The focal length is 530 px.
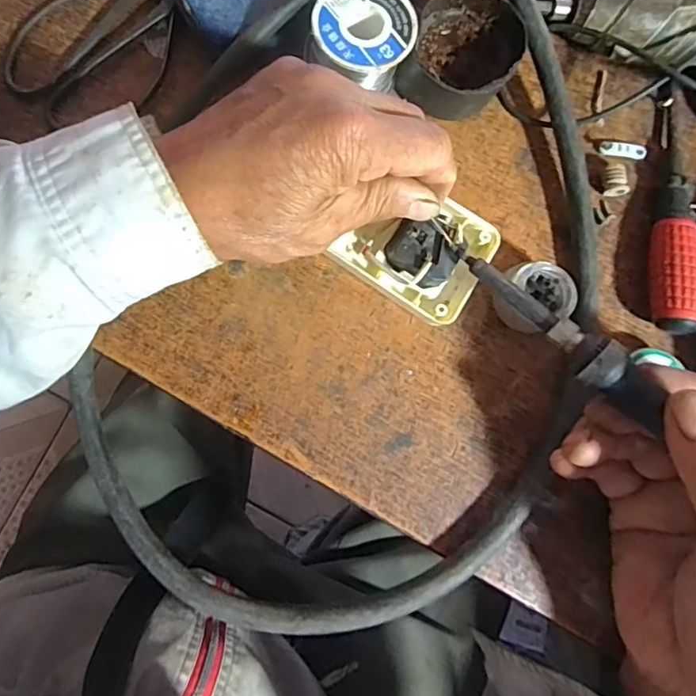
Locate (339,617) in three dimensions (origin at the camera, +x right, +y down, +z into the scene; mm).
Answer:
(-8, 115, 271)

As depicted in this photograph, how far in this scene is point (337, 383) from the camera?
282mm

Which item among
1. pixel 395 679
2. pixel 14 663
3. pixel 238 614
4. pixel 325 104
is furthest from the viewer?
pixel 395 679

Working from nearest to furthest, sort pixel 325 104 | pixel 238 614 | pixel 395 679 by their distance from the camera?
1. pixel 325 104
2. pixel 238 614
3. pixel 395 679

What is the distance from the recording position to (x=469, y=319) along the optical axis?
11.60 inches

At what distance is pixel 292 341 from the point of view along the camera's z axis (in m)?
0.278

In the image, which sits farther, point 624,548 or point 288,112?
point 624,548

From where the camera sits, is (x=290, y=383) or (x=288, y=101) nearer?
(x=288, y=101)

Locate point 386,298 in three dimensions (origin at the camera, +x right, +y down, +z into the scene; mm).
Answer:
(18, -29, 288)

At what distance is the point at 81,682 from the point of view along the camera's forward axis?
38.1cm

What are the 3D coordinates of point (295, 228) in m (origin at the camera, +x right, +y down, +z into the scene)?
(-0.022, -0.050, 0.211)

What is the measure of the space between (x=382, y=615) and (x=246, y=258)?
0.557 feet

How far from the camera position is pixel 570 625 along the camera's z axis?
296mm

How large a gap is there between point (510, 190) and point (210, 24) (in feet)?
0.614

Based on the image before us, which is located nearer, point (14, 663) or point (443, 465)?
point (443, 465)

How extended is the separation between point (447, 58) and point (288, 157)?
0.509 ft

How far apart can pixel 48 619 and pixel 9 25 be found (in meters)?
0.419

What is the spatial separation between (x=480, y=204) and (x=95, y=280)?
206mm

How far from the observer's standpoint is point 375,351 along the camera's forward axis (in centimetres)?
28.6

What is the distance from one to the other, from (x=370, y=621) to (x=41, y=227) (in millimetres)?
220

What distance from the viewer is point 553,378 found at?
0.979 feet

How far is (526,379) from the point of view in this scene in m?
0.298

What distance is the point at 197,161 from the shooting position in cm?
19.3
